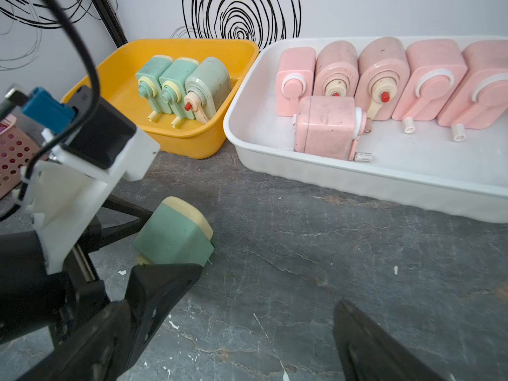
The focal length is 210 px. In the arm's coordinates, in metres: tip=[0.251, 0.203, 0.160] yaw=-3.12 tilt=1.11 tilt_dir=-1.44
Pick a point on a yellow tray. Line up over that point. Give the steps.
Yellow tray: pixel (195, 140)
Going straight down, the gripper lands at: (262, 336)
Error right in the picture ≈ -0.074 m
Error up in the picture ≈ 0.220 m
Picture right, in the arm's axes = (cos(yaw), sin(yaw)) = (cos(-3.12), sin(-3.12)) = (-1.000, -0.022)
Picture up, in the arm's axes = (-sin(yaw), cos(yaw)) = (0.022, -1.000)
Move = error right · picture right + error up · picture up = -0.074 · (-1.000, -0.022) + 0.220 · (0.022, -1.000) = (0.079, -0.218) m
Goal = tip + move = (0.251, 0.203) + (0.079, -0.218) = (0.330, -0.015) m
Distance to move = √(0.079² + (-0.218)²) = 0.232 m
Lined up to begin with (within 0.02 m)? 0.232 ≥ 0.02, so no
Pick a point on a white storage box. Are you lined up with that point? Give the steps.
White storage box: pixel (409, 179)
Going straight down, the gripper lands at: (262, 336)
Error right in the picture ≈ 0.150 m
Error up in the picture ≈ 0.111 m
Picture right, in the arm's axes = (cos(yaw), sin(yaw)) = (cos(-3.12), sin(-3.12)) = (-1.000, -0.022)
Picture up, in the arm's axes = (-sin(yaw), cos(yaw)) = (0.022, -1.000)
Move = error right · picture right + error up · picture up = 0.150 · (-1.000, -0.022) + 0.111 · (0.022, -1.000) = (-0.148, -0.114) m
Goal = tip + move = (0.251, 0.203) + (-0.148, -0.114) = (0.103, 0.089) m
Distance to move = √((-0.148)² + (-0.114)²) = 0.187 m
Lined up (within 0.02 m)? 0.187 ≥ 0.02, so no
